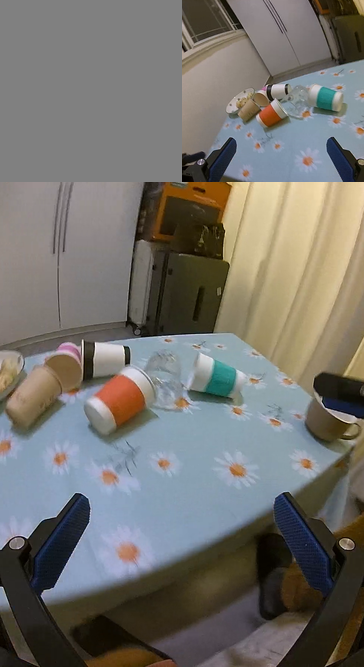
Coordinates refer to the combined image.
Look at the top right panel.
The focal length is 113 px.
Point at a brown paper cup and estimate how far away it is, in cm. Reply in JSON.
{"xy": [249, 110], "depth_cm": 45.2}
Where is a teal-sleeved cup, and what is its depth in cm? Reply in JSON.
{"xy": [325, 98], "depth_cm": 28.7}
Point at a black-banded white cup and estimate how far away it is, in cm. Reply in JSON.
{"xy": [278, 91], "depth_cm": 44.1}
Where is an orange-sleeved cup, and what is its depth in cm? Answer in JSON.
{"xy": [272, 115], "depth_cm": 35.4}
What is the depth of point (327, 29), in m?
1.049
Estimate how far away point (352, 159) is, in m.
0.068
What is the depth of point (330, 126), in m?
0.276
